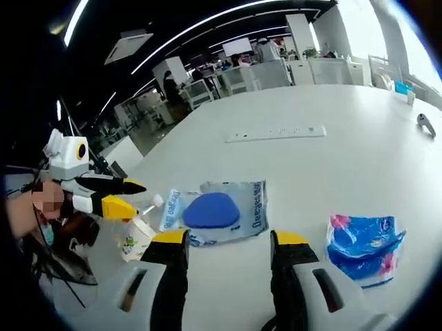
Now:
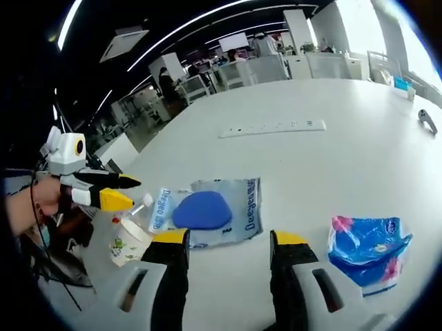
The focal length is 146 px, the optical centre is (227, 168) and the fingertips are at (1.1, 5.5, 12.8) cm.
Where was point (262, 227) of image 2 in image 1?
[268, 225]
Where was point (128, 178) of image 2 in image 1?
[133, 184]
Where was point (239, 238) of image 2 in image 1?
[247, 234]
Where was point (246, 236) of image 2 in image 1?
[253, 233]
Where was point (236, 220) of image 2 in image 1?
[244, 218]
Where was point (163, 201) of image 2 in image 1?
[173, 202]
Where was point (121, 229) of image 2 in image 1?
[133, 227]
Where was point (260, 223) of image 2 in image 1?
[266, 220]
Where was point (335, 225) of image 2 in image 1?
[333, 223]
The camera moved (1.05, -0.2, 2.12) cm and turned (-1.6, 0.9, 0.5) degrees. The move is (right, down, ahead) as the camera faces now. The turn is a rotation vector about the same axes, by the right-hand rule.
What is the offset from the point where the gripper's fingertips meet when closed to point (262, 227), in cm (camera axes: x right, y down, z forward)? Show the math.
Match in image 1: (268, 225)
Lens distortion: small
With the camera's turn undone = (268, 225) rotated by (1.6, -0.9, -0.5) degrees = (266, 220)
Disparity in y = 220 - 227 = -7 px, too small to triangulate
Estimated depth ≈ 16.6 cm
Right of the camera ≈ 4.3 cm
Down from the camera ≈ 7.4 cm
Offset = (right, down, depth) - fingertips = (4.3, 7.4, 16.6) - (1.1, 5.5, 12.8) = (3.2, 1.9, 3.8) cm
Between the fingers? no
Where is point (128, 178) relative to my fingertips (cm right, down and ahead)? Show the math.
Match in image 1: (133, 184)
Lens distortion: too large to triangulate
Estimated depth ≈ 23.0 cm
Right of the camera ≈ -18.7 cm
Down from the camera ≈ 2.0 cm
Offset = (right, down, depth) - fingertips = (-18.7, 2.0, 23.0) - (1.1, 5.5, 12.8) = (-19.8, -3.5, 10.2) cm
Between the fingers? no
